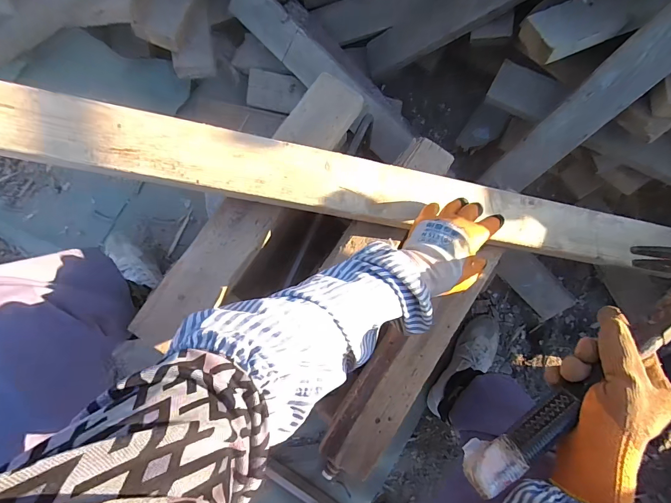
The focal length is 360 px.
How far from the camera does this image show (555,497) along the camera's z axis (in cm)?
27.8

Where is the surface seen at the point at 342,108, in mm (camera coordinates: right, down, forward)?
(17, -243, 631)

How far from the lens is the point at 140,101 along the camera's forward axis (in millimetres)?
918

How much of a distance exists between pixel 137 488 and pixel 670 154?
36.41 inches

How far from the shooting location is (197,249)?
23.17 inches

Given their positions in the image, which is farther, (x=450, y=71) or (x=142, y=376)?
(x=450, y=71)

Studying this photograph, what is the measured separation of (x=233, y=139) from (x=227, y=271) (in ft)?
0.661

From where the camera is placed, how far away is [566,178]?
2.786 ft

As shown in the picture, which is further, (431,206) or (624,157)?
(624,157)

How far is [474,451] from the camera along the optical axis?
31.5 centimetres

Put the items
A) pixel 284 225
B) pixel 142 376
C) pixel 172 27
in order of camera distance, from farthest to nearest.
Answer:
pixel 172 27 → pixel 284 225 → pixel 142 376

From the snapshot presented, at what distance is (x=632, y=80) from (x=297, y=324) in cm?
67.7

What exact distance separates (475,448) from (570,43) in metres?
0.629

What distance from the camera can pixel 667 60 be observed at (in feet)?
1.723

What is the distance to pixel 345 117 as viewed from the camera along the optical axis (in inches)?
24.95

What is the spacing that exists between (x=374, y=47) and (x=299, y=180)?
547mm

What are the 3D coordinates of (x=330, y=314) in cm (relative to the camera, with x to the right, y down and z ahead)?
(-0.3, 6.1, 33.5)

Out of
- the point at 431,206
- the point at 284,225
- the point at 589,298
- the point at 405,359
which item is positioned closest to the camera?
the point at 431,206

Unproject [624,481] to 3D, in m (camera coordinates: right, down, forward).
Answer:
(0.243, 0.193, 0.264)

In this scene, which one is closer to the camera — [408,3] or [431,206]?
[431,206]

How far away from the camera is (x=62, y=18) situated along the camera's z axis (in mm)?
832

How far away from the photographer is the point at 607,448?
27.1 cm

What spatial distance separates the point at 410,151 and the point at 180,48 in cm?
56.0
